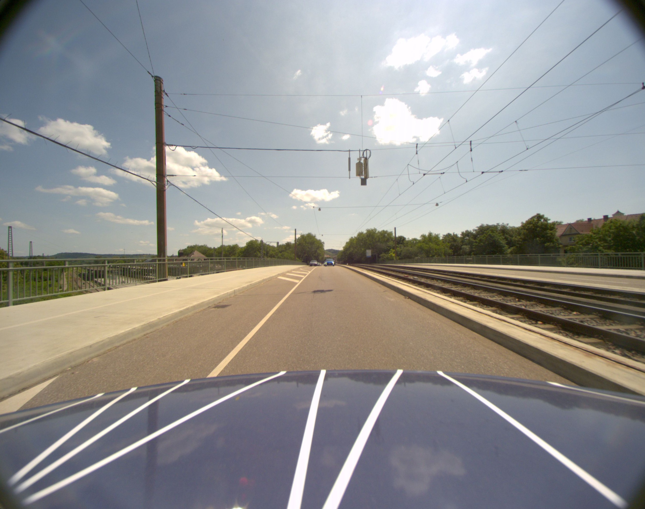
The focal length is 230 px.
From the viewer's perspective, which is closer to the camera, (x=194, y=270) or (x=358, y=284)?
(x=358, y=284)

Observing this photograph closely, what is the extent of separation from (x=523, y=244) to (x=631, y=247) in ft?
56.1

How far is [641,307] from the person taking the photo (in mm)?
5884

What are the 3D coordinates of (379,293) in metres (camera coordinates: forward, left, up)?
(9.26, -2.28, -1.49)

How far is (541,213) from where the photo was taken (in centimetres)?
4962

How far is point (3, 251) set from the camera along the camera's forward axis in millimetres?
51165

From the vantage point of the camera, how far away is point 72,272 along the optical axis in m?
7.46

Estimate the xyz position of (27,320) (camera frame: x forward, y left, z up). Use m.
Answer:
(5.25, 6.85, -1.47)

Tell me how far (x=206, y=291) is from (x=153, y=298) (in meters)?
1.87

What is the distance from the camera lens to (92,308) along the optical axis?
252 inches

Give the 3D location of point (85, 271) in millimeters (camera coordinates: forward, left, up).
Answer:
(7974, 8394, -512)

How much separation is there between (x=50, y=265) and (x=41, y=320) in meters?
2.61

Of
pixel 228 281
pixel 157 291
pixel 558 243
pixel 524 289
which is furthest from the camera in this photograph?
pixel 558 243

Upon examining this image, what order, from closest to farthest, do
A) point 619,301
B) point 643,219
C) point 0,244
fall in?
point 619,301
point 643,219
point 0,244

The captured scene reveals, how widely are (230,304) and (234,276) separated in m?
8.18

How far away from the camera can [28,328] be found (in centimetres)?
470

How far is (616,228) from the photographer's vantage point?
107 feet

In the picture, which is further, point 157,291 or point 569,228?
point 569,228

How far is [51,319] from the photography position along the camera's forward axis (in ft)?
17.6

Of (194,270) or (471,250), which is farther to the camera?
(471,250)

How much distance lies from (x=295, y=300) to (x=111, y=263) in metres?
7.37

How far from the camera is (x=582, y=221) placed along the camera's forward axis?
54.0m

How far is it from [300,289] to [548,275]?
1607 centimetres
